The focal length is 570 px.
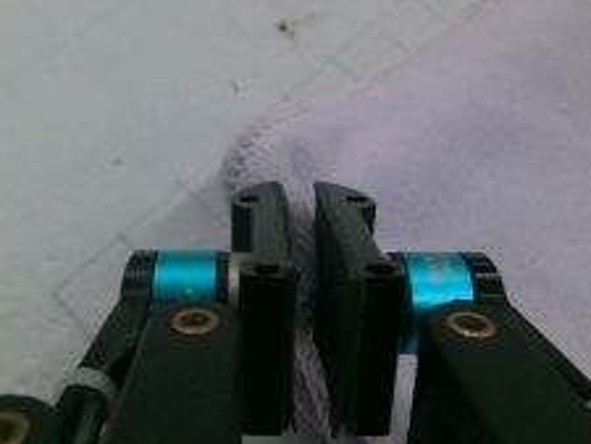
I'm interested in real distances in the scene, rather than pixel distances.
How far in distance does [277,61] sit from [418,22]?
0.05 metres

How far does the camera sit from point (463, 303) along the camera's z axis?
3.07 inches

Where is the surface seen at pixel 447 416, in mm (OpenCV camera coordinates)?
(17, 22, 67)

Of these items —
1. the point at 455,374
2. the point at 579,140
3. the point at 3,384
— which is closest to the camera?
the point at 455,374

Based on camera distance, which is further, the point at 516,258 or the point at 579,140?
the point at 579,140

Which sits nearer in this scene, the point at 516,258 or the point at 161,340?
the point at 161,340

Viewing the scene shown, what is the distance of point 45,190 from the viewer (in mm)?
132

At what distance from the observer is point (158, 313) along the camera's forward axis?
71 millimetres

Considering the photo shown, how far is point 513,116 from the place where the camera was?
16.1 cm

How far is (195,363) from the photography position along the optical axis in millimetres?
63

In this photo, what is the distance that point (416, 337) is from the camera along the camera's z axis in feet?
0.27

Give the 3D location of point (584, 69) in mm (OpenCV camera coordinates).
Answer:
(85, -45, 176)

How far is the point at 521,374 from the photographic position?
0.06m

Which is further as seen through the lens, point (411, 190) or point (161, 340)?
point (411, 190)

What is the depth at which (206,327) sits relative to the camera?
0.228 feet

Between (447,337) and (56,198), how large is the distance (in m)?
0.10

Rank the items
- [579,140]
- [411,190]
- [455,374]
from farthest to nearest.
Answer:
[579,140] → [411,190] → [455,374]

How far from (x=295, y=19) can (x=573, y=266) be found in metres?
0.10

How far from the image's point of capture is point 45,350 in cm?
11.6

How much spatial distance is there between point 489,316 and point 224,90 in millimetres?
102

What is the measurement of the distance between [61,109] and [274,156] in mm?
60

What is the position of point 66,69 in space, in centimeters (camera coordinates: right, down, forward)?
(-6.3, -4.2, 15.0)

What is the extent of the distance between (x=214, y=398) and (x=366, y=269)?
0.03 meters
